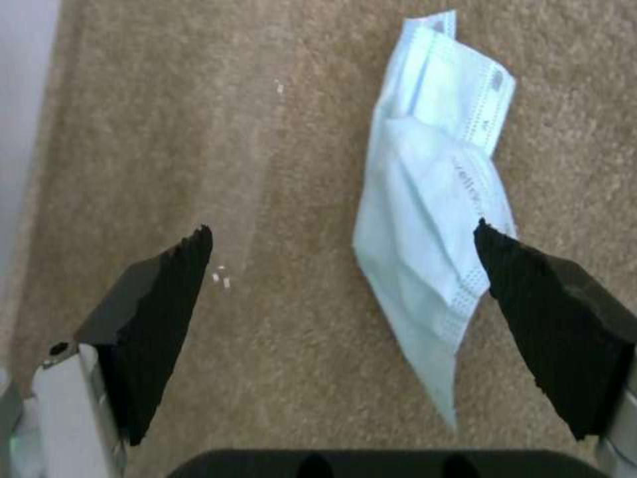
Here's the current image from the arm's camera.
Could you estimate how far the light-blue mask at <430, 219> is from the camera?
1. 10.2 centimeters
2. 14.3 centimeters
2.
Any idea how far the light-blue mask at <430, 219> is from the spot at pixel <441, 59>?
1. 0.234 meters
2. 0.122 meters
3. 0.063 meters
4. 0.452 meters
3.
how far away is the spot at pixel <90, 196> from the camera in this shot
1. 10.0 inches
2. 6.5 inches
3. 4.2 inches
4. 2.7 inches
1.
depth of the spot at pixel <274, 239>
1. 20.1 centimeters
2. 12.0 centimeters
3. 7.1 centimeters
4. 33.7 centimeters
1.
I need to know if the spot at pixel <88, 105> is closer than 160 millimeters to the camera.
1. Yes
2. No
2.
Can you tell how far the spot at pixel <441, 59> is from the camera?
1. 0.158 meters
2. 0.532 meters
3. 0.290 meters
1.
